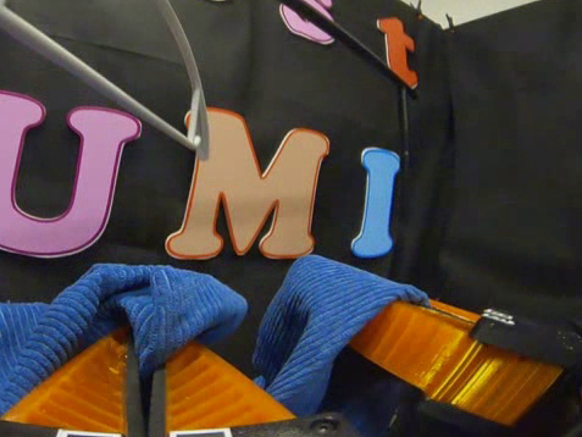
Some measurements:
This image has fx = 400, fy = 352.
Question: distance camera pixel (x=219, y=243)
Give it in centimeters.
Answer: roughly 67.2 cm

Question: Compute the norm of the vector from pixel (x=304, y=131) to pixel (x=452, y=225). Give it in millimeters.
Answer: roughly 652 mm

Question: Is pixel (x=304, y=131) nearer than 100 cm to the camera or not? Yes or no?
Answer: yes

